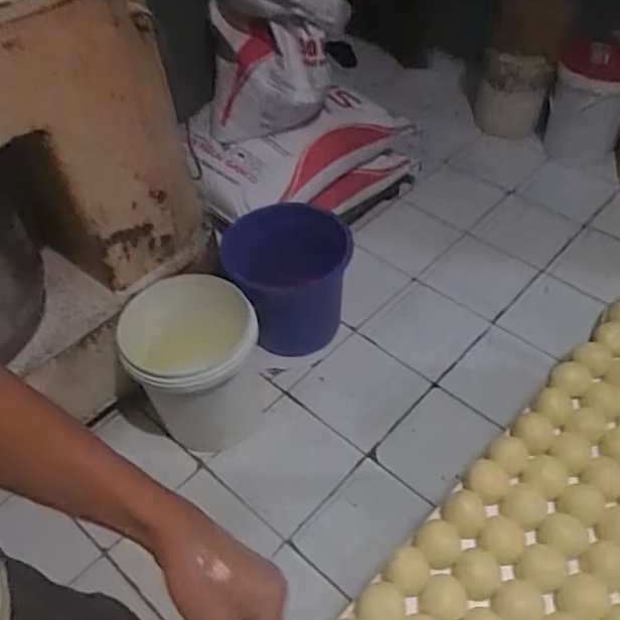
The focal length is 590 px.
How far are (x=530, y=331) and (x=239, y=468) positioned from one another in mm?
974

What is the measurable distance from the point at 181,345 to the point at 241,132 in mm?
683

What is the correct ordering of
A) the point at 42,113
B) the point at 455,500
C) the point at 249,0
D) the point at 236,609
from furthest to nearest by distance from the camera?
the point at 249,0, the point at 42,113, the point at 455,500, the point at 236,609

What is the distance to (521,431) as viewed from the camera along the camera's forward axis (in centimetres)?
65.1

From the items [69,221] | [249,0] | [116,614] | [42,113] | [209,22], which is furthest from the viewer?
[209,22]

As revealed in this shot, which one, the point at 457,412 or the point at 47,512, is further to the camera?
the point at 457,412

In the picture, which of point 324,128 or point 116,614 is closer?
point 116,614

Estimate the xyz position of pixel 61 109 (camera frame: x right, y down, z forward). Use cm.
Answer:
(-45.7, -36.9, 114.6)

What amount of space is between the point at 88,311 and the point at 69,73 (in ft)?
1.93

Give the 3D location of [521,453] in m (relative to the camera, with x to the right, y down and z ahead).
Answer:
(0.234, 0.159, 0.635)

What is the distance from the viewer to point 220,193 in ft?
5.89

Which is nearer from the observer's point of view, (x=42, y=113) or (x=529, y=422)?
(x=529, y=422)

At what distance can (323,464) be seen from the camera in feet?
4.99

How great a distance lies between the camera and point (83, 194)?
1.30 metres

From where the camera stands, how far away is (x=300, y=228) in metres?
1.55

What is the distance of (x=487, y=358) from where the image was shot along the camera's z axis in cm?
186.9

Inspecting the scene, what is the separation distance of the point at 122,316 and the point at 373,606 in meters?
1.14

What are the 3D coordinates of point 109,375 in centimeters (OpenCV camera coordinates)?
(-49.6, 16.6, 148.6)

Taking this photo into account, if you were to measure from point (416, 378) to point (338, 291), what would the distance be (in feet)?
1.16

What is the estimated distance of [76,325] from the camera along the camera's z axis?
1504 mm

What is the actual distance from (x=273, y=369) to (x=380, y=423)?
0.36 meters

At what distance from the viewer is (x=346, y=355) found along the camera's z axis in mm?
1734

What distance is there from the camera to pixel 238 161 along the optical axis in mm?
1782
